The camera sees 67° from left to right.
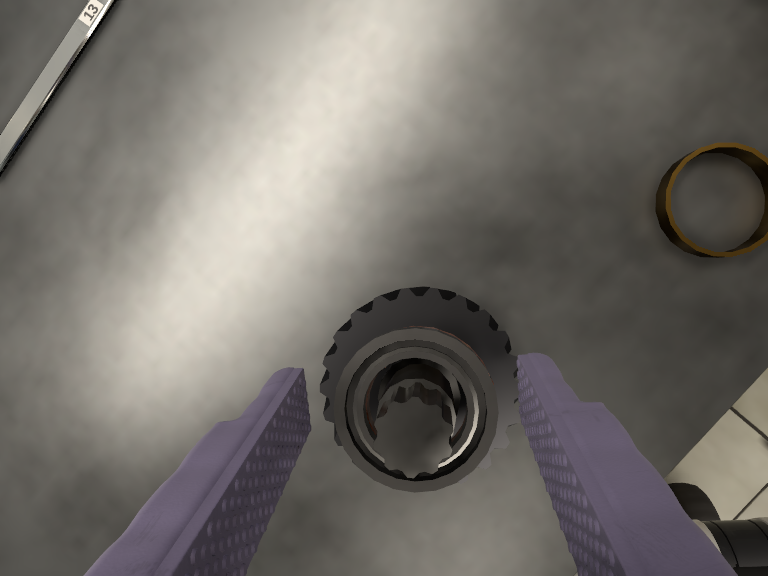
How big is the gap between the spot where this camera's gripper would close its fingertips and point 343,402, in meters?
0.03

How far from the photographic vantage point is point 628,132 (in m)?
0.27

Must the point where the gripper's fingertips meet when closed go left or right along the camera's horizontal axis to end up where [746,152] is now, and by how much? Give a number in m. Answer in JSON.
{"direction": "right", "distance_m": 0.148}

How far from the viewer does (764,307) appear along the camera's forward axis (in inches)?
10.31

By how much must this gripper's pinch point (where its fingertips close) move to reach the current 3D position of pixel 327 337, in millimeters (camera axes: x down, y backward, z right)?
(-13, -76, -37)

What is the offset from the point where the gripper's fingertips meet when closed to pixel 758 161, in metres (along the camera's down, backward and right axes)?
(-0.092, -0.048, 0.154)

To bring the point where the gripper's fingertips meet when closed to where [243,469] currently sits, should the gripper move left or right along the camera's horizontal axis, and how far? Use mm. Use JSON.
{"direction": "left", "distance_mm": 43}

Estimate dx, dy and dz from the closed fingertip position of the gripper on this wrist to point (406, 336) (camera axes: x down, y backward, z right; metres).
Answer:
(-0.020, -0.005, -0.002)

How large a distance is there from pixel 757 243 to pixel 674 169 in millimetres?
47

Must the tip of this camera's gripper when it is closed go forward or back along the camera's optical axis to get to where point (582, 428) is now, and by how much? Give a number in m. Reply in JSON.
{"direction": "back", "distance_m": 0.067}

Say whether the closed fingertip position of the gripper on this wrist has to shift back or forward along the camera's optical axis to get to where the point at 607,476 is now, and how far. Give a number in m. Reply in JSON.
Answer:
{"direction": "back", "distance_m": 0.089}

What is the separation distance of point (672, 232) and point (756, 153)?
0.155 feet

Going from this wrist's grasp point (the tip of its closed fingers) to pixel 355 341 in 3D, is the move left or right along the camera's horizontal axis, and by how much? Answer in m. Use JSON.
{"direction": "left", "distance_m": 0.022}

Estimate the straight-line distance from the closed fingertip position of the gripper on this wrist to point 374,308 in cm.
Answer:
6.0

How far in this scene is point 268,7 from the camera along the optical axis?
28.1cm

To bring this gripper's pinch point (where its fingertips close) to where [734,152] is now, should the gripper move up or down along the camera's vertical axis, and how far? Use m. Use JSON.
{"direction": "up", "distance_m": 0.097}

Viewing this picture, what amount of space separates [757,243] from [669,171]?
0.05 m

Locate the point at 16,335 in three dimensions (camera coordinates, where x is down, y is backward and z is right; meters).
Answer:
(0.024, -0.295, -0.188)

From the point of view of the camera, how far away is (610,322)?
0.27 meters

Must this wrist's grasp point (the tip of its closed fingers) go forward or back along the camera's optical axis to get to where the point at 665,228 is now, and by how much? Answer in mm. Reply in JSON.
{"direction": "forward", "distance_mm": 56}
